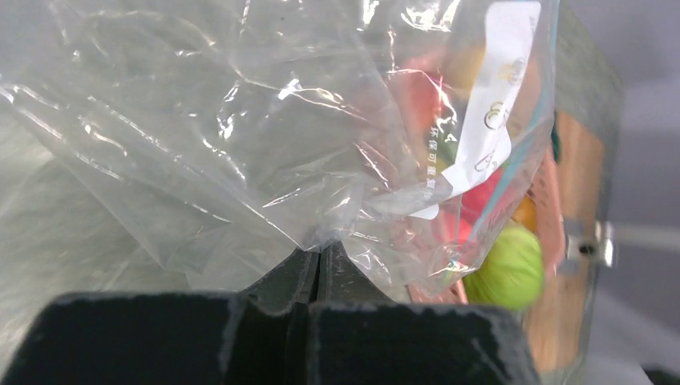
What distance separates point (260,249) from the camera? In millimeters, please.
261 mm

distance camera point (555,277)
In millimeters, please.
597 mm

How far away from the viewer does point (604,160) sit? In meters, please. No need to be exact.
0.75 m

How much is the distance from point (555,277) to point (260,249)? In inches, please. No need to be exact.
22 in

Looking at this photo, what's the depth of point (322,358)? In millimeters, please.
30 mm

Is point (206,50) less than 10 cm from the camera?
no

